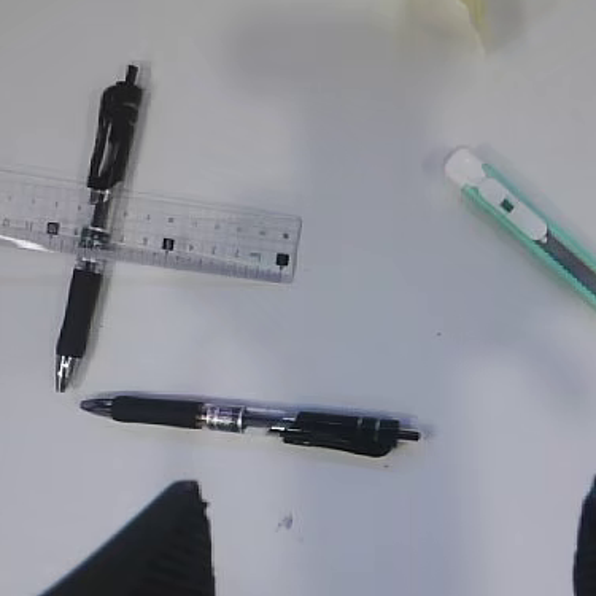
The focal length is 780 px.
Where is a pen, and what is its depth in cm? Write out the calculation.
Position in the image: (345, 431)
Edge pixels: (93, 397), (411, 441)
Apparent span = sqrt((411 - 93)^2 + (441 - 397)^2) = 321 px
Physical span: about 14.2 cm
Distance from the camera = focal length * physical span / apparent span = 780 * 14.2 / 321 = 34.5 cm
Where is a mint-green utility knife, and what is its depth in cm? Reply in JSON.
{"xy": [485, 188], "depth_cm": 31.8}
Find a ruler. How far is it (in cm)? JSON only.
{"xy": [13, 208], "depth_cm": 35.5}
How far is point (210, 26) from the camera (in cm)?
35.2
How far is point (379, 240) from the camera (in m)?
0.335
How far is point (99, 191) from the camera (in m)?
0.347
